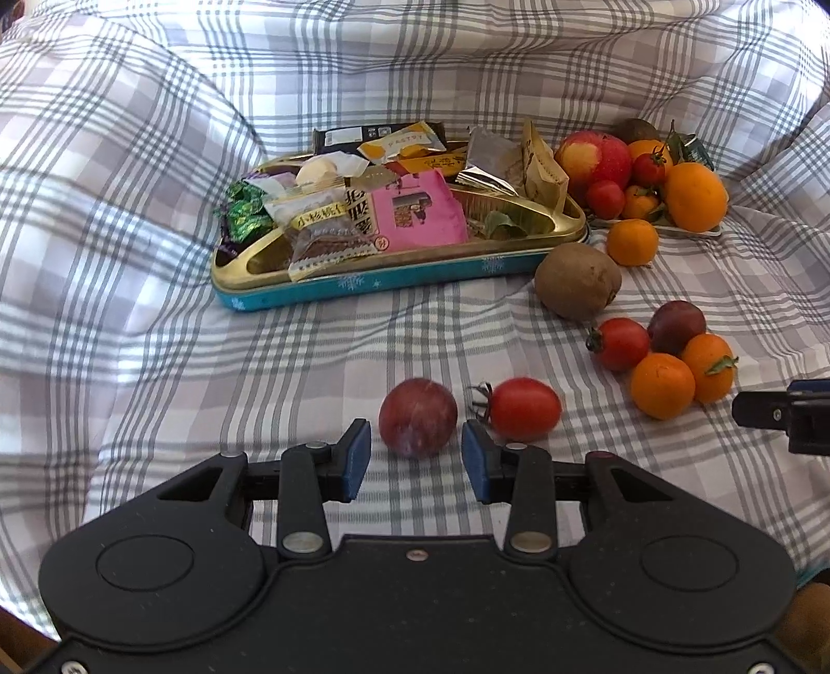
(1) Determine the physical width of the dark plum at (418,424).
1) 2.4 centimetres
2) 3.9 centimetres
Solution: 2
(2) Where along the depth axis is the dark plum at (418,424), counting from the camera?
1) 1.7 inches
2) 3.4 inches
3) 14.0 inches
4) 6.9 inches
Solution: 4
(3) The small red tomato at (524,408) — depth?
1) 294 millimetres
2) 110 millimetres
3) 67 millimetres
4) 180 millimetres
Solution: 4
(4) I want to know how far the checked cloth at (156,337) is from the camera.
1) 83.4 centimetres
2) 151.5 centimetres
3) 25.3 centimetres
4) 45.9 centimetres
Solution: 3
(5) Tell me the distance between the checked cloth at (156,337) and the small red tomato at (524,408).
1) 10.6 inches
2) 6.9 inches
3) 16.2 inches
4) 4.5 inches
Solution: 1
